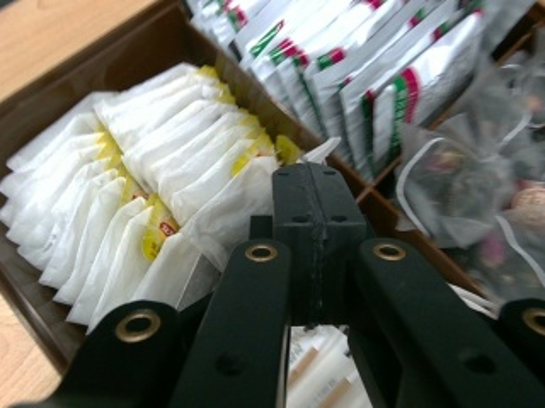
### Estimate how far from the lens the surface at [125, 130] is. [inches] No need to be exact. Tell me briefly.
Maybe 7 inches.

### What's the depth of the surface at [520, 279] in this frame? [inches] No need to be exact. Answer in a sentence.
It's roughly 5 inches from the lens.

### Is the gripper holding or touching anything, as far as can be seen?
The gripper is over the box and its tip seems to be at or near a white packet, but a firm grasp can't be made out.

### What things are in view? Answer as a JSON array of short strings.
["black gripper", "brown divided box", "white packets with yellow and red labels", "silvery-white packets with red and green markings", "sheer mesh bags", "white-wrapped sticks", "wooden surface"]

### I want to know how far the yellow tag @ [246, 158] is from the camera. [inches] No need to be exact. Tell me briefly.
About 7 inches from the camera.

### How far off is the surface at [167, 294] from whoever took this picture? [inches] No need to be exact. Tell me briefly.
Depth: 6 inches.

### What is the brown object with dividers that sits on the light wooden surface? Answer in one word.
Box

